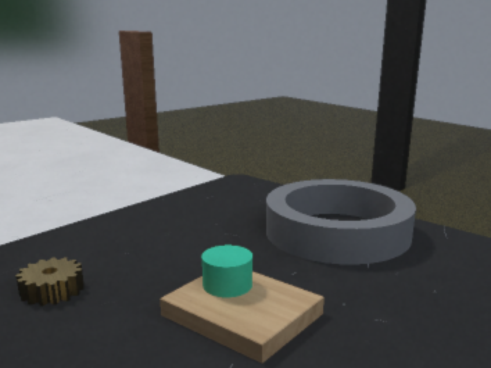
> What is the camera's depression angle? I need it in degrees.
17°
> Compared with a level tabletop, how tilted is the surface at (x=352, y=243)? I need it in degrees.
90°
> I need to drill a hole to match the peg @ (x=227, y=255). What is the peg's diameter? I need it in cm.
2.6cm
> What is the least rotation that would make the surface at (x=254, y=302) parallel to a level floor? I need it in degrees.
0°
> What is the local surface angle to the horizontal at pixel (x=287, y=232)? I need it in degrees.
90°
